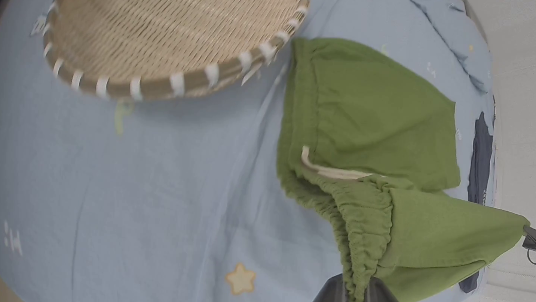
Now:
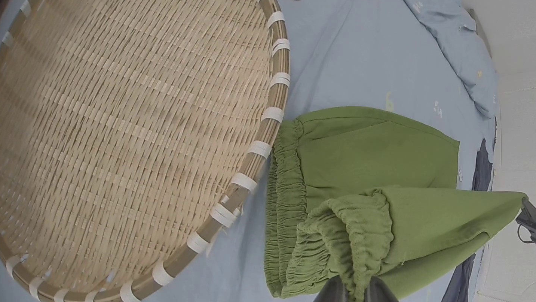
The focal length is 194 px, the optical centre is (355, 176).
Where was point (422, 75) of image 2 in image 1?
[413, 40]
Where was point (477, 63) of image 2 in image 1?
[467, 38]
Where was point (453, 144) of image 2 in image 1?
[449, 103]
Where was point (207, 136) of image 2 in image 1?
[246, 40]
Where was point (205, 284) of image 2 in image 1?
[223, 155]
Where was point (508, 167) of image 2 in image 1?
[509, 142]
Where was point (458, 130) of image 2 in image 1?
[452, 92]
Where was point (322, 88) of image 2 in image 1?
[329, 31]
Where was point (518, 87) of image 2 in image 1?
[514, 67]
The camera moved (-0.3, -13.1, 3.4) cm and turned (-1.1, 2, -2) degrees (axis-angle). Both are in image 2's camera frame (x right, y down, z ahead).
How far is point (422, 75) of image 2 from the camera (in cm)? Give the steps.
Same point in image 1: (413, 40)
Lens distortion: too large to triangulate
Depth by eye ≈ 40.0 cm
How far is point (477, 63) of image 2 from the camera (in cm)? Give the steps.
Same point in image 1: (467, 38)
Lens distortion: too large to triangulate
Depth by eye ≈ 57.2 cm
